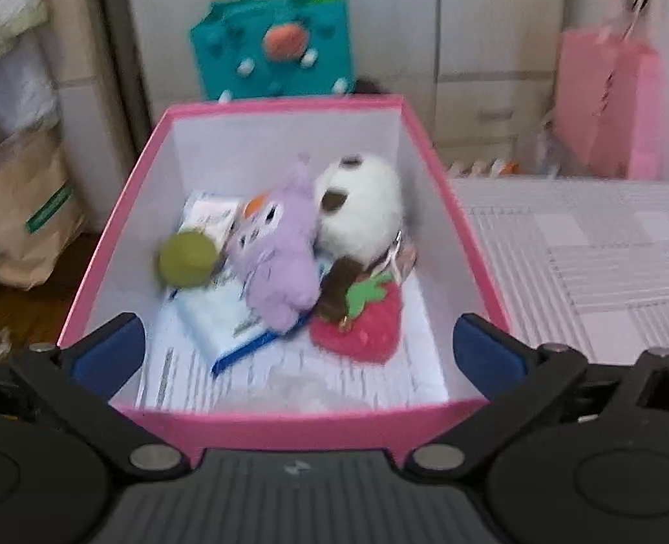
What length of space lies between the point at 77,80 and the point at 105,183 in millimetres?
320

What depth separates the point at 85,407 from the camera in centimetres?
7.4

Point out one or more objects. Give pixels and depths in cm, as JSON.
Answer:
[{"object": "white-and-brown plush", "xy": [362, 204], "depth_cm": 32.7}, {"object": "red strawberry plush", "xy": [362, 323], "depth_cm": 30.1}, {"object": "green ball", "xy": [188, 259], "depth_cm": 32.6}, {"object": "pink box", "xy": [465, 235], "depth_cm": 25.8}, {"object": "purple plush owl", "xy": [278, 252], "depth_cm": 30.0}]

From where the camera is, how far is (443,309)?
0.308 meters

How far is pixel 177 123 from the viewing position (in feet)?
1.232

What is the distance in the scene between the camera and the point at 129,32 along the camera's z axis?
93.7 centimetres

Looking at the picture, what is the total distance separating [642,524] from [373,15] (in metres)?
1.093

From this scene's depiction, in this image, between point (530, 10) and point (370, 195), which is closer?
point (370, 195)

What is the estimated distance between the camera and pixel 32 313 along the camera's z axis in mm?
1162

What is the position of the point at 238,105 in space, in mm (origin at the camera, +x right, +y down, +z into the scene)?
(-78, -135, 373)

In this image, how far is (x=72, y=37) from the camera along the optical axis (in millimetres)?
982

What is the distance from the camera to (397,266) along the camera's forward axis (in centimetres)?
36.6

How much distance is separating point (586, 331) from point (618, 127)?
62.2cm

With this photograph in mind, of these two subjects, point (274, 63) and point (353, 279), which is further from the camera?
point (274, 63)

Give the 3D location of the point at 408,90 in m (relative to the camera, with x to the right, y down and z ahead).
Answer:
(0.184, -0.428, 1.096)

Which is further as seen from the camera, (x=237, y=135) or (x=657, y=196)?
(x=657, y=196)

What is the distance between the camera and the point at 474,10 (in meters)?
0.971

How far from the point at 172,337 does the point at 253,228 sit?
0.096m
